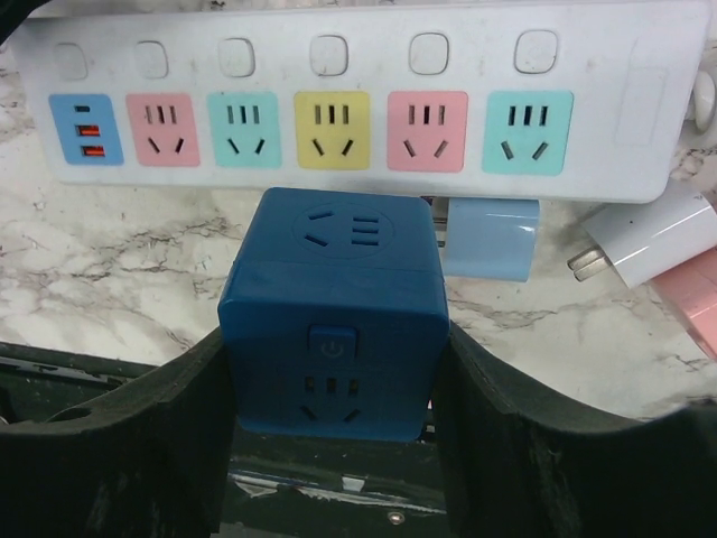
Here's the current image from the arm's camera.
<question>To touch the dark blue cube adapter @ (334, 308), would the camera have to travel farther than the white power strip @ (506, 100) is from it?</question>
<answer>no</answer>
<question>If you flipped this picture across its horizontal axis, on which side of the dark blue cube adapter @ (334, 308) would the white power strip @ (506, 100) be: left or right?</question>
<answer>right</answer>
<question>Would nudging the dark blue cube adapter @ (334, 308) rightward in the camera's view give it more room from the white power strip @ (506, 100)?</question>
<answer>no</answer>
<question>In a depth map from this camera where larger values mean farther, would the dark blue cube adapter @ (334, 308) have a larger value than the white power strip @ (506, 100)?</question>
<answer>no</answer>
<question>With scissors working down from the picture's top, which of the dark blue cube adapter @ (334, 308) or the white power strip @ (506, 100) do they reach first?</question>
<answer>the white power strip</answer>
